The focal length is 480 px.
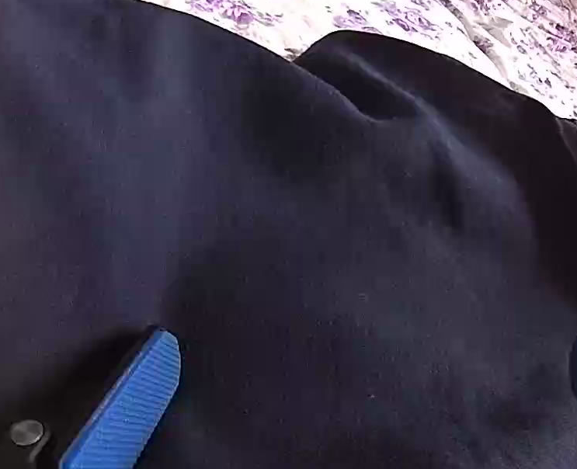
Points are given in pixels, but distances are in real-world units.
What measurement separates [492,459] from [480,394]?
0.068 feet

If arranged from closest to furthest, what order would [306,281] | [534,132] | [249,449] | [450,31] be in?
[249,449] → [306,281] → [534,132] → [450,31]

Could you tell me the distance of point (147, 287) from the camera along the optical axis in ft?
0.381

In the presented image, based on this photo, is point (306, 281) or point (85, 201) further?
point (306, 281)

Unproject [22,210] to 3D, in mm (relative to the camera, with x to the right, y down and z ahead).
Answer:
(-63, -5, 100)

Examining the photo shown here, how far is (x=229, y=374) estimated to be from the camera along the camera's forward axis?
11.5 centimetres

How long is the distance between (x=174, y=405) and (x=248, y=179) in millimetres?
67

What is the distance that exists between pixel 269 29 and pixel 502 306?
196 millimetres

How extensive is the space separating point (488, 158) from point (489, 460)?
116 millimetres

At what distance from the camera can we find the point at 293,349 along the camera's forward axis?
12.3 cm

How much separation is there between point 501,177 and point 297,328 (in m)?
0.106

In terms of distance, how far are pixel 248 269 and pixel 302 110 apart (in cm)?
5.5

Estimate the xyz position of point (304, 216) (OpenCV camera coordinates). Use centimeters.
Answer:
(0.5, -0.5, 14.1)

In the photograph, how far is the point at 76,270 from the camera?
10.6 centimetres

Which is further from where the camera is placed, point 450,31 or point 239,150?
point 450,31

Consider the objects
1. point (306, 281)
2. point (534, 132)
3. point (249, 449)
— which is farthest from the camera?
point (534, 132)

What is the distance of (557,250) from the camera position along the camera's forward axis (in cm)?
16.6

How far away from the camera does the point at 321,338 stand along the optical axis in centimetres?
12.6

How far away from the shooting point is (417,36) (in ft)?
1.104

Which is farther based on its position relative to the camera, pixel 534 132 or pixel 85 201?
pixel 534 132

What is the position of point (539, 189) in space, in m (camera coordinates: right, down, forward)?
(0.101, -0.017, 0.174)

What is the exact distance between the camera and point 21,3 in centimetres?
11.2

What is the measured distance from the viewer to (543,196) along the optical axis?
0.173m
